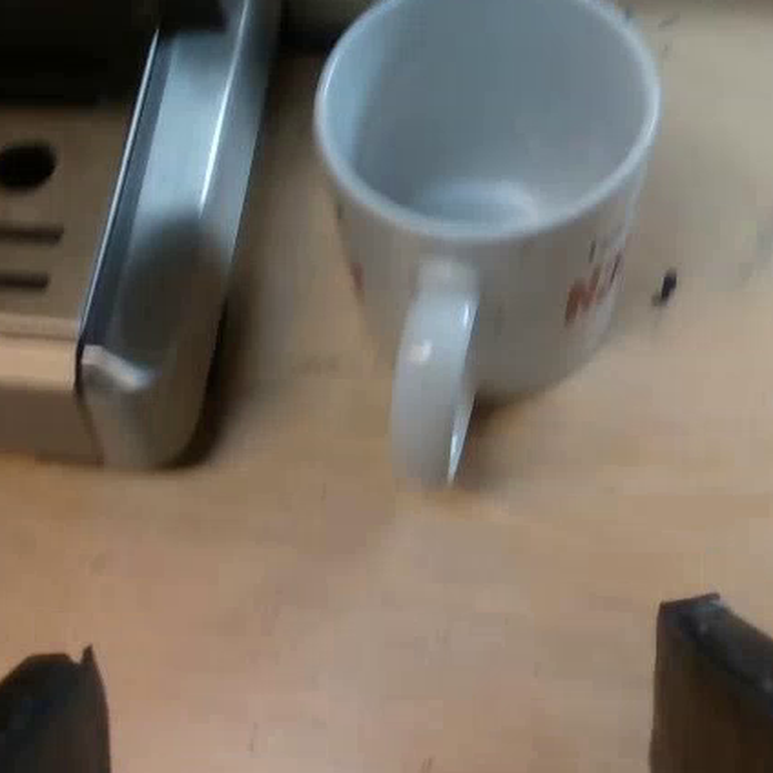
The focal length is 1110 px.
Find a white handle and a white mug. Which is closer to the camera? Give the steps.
White handle: pixel (432, 391), depth ≈ 25.9 cm
White mug: pixel (485, 128), depth ≈ 33.0 cm
Comparison: 25.9 < 33.0
Closer to the camera: white handle
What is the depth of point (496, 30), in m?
0.291
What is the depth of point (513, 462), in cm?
33.3
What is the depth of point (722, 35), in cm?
37.9
